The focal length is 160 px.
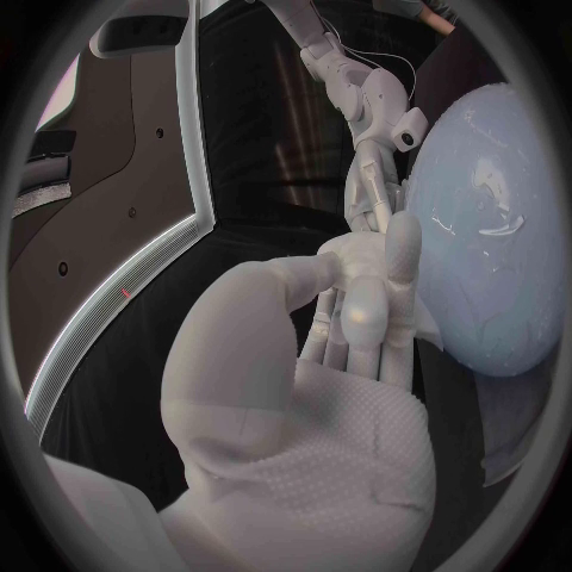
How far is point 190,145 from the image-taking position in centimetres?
100.3

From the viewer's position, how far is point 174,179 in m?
1.010

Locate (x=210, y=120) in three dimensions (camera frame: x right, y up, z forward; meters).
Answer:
(-0.649, 1.111, 1.000)

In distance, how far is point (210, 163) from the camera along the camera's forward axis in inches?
48.55

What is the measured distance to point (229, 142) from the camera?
3.490 feet

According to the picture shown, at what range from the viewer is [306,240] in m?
1.185

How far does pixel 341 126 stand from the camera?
75.9cm

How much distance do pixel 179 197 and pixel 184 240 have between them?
32.7 cm

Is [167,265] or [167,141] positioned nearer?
[167,141]

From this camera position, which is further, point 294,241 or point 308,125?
point 294,241

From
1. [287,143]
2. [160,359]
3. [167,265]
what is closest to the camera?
[160,359]

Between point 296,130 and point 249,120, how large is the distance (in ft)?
1.195

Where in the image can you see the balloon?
(489, 238)

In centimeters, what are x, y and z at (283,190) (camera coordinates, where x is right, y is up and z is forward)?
(-3.6, 57.7, 113.5)

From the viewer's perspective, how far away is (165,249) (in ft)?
3.794

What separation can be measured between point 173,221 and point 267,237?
835mm

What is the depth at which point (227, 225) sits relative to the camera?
1553mm

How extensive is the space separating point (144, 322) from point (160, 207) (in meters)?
0.711
